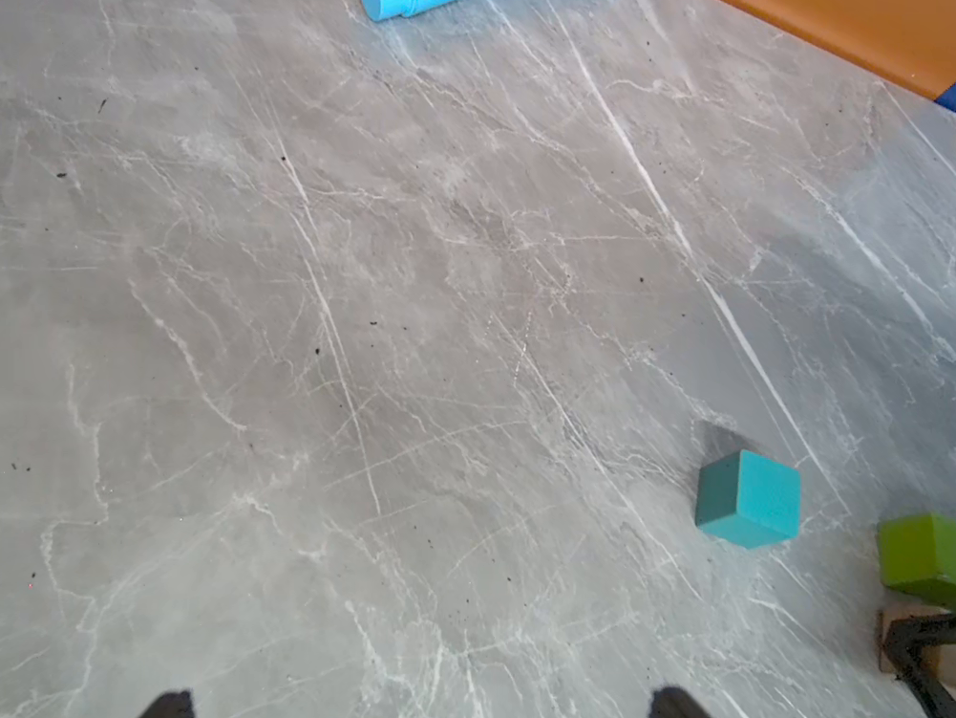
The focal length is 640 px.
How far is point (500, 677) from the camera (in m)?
0.259
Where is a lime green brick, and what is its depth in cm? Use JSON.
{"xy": [953, 565], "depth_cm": 28.8}
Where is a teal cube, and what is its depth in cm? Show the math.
Location: (749, 493)
Opposite edges: (747, 451), (747, 547)
Apparent size = 547 − 451 = 96 px
Actual size ≈ 4.1 cm
Distance = focal length × actual size ÷ apparent size = 640 × 4.1 ÷ 96 = 27.3 cm
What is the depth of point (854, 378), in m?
0.357
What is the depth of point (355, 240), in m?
0.322
